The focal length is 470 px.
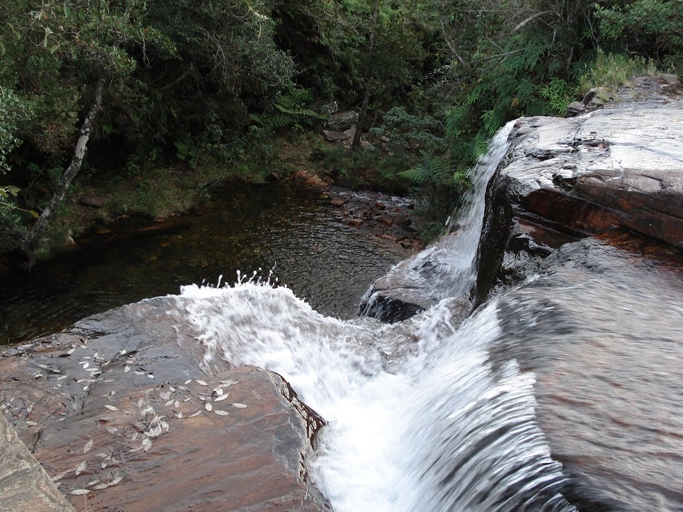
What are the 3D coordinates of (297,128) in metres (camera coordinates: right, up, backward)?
(-1.50, 4.36, -16.00)

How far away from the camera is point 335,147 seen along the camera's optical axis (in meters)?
15.4

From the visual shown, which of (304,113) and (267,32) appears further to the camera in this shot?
(304,113)

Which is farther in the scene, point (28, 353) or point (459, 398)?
point (28, 353)

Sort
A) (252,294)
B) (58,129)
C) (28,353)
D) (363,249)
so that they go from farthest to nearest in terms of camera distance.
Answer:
(363,249), (58,129), (252,294), (28,353)

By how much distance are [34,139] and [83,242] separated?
244cm

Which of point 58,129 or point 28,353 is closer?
point 28,353

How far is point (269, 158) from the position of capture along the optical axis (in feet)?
47.8

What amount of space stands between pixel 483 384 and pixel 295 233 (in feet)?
27.7

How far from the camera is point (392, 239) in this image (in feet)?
37.2

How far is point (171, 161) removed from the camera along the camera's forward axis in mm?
13293

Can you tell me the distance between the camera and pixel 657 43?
28.1ft

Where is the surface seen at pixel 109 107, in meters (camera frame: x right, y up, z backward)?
(-5.42, 3.48, -10.95)

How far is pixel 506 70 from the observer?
9.85m

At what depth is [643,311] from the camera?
333 centimetres

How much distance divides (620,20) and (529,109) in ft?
6.59

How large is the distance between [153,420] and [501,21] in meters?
11.1

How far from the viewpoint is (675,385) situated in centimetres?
254

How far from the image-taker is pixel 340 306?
8349 millimetres

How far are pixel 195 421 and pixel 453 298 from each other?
3.76m

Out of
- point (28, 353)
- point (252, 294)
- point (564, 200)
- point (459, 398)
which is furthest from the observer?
point (252, 294)

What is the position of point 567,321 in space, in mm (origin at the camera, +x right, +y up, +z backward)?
(1540, -448, -3218)

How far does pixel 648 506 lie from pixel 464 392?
1.38 metres
